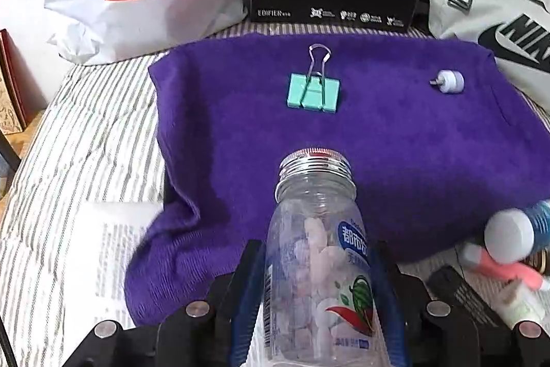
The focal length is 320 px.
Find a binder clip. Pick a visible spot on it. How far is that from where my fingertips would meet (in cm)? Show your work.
Where the fingertips would meet: pixel (316, 250), depth ≈ 13.1 cm
Binder clip: pixel (311, 90), depth ≈ 26.1 cm
Forward = object depth - fingertip depth = 26.1 - 13.1 = 13.0 cm
Right of the fingertips ≈ -0.4 cm
Down from the fingertips ≈ -10.0 cm
Straight-line distance = sqrt(forward^2 + right^2 + down^2) = sqrt(13.0^2 + (-0.4)^2 + (-10.0)^2) = 16.4 cm
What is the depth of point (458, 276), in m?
0.18
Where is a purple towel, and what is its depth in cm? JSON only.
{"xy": [437, 162], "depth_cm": 24.8}
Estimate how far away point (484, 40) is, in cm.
33.2
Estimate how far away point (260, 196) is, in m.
0.21
